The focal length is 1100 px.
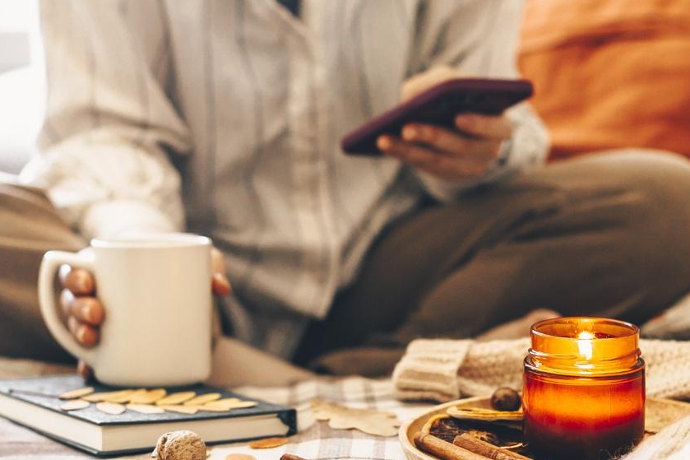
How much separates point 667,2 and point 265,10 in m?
0.83

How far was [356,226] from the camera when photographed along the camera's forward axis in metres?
1.20

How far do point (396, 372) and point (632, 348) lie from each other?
10.8 inches

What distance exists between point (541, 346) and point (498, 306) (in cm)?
53

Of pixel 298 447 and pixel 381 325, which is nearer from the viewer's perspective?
pixel 298 447

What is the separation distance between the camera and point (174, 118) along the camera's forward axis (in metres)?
1.16

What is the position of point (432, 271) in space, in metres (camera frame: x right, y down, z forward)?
(0.09, 0.05, 1.18)

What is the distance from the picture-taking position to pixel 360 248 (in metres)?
1.21

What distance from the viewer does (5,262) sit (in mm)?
995

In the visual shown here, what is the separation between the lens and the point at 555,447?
2.03 feet

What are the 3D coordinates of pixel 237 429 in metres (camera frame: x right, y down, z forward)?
(-0.07, 0.13, 0.75)

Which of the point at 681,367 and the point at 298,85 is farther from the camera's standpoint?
the point at 298,85

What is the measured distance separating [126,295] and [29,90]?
3.24ft

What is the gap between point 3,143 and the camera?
5.16ft

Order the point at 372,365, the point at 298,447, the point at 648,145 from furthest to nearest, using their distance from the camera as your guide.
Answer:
the point at 648,145, the point at 372,365, the point at 298,447

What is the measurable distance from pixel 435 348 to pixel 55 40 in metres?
0.52

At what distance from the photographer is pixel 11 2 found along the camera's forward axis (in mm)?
2631

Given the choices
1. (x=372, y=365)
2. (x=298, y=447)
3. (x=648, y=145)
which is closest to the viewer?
(x=298, y=447)

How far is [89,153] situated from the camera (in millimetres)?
1073

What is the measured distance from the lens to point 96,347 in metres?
0.83

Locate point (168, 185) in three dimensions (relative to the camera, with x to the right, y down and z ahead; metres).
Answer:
(-0.17, -0.04, 1.09)

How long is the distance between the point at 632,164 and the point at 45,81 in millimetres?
617

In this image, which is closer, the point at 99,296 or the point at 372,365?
the point at 99,296
